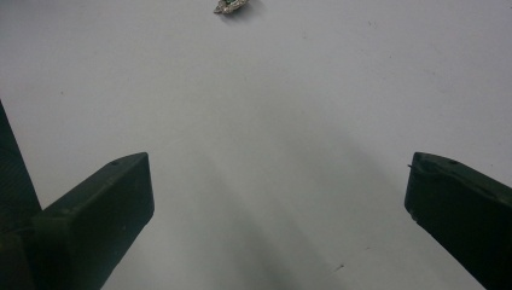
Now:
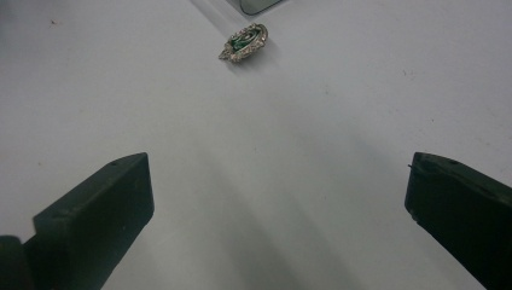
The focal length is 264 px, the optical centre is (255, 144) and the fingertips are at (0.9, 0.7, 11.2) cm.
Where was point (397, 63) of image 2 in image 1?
[363, 15]
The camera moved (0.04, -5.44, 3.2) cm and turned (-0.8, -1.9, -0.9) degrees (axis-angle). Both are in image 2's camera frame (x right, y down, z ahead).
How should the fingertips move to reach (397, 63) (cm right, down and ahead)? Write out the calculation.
Match in image 1: (363, 15)
Lens distortion: small
Corrected for the turn = (363, 15) rotated by (0.8, 1.9, 0.9) degrees = (376, 10)
Disparity in y = 10 - 63 = -53 px
Pixels from centre = 10 - 144 = -134 px
Depth = (focal length × move down - pixels from centre × move ahead) / disparity = (264 × (-5.44) - (-134) × 3.2) / (-53) = (-1436.16 - (-428.8)) / (-53) = -1007.36 / (-53) = 19.0 cm
Right of the camera = (x - centre x) × depth / focal length = (397 - 255) × 19.0 / 264 = 10.2 cm
Down from the camera = (y - centre y) × depth / focal length = (63 - 144) × 19.0 / 264 = -5.8 cm
Offset = (right, down, depth) - fingertips = (10.2, -5.8, 19.0) - (0.9, 0.7, 11.2) = (9.3, -6.5, 7.8) cm
Is that point where the fingertips would close? no
